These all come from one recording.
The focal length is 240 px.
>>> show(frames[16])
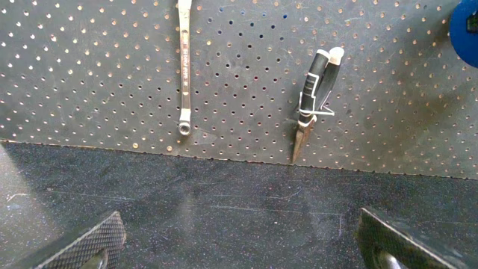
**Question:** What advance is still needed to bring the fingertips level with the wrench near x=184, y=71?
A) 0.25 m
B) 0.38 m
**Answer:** A)

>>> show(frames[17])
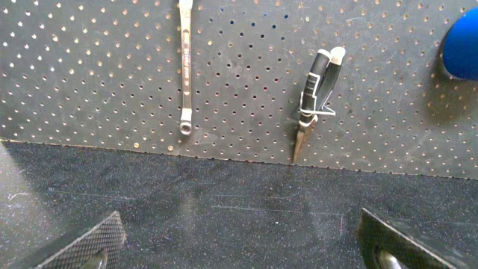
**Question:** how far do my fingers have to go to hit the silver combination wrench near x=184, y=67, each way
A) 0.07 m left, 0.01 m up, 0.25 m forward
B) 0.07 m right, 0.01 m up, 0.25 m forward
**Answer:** A)

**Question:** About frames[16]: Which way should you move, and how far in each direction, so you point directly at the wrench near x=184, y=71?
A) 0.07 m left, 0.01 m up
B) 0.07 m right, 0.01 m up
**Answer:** A)

